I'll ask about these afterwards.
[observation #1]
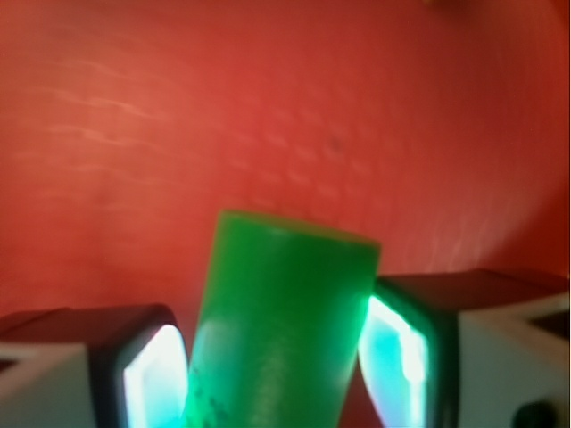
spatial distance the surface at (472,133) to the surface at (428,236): 37 mm
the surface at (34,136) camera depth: 77 mm
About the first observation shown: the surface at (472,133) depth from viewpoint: 92 mm
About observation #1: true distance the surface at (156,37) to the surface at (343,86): 56 mm
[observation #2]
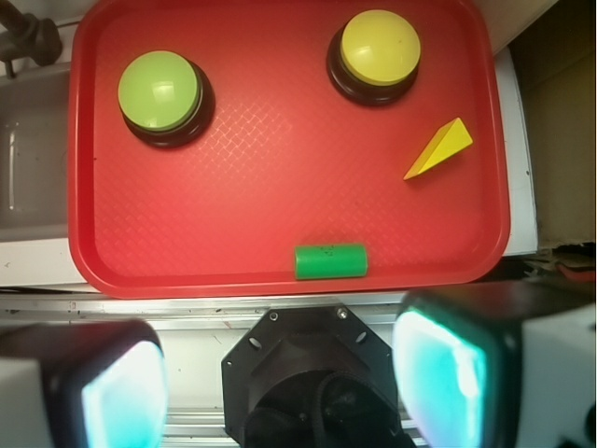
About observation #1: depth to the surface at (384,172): 89 mm
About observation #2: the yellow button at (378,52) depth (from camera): 264 mm
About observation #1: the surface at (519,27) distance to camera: 94 mm
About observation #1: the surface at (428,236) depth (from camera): 92 mm
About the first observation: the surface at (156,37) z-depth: 79 mm
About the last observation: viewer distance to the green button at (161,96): 253 mm
